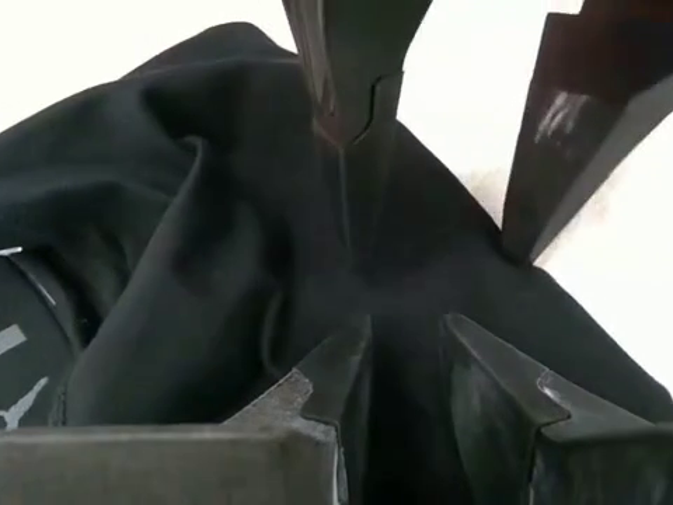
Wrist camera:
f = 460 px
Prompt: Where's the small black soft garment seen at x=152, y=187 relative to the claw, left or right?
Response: It's left for the small black soft garment seen at x=152, y=187.

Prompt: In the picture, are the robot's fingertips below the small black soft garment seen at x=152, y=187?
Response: Yes.

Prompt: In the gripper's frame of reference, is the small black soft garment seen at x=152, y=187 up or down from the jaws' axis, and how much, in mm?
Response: The gripper's vertical error to the small black soft garment seen at x=152, y=187, expressed in its own frame, is 27 mm up.

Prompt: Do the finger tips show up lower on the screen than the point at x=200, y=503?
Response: No.

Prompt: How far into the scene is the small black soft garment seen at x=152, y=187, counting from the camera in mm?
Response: It's 141 mm away.

